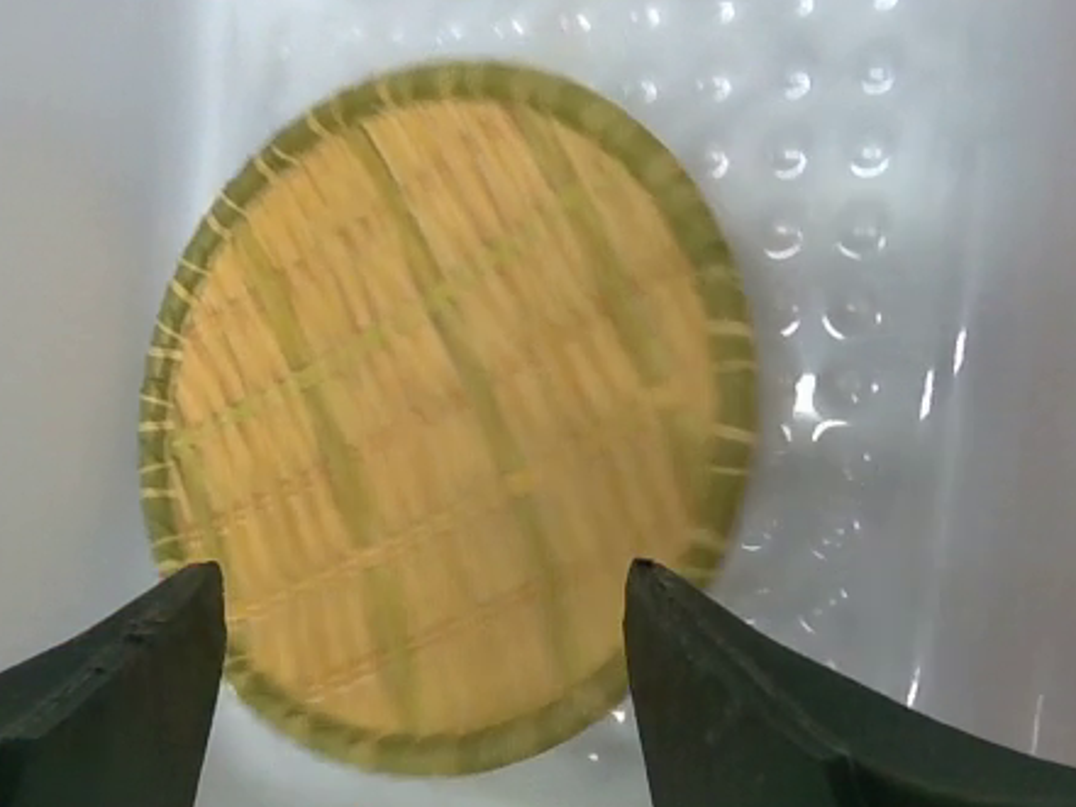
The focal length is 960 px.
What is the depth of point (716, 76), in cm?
23.1
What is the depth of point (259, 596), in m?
0.28
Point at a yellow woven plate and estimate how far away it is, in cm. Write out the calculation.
Position in the image: (450, 379)
Edges: (240, 693), (649, 134)
Span in pixels = √((649 - 240)² + (693 - 134)²) = 693 px
True span ≈ 18.6 cm
Depth = focal length · true span / span in pixels = 960 · 18.6 / 693 = 25.8 cm
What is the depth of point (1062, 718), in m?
0.21
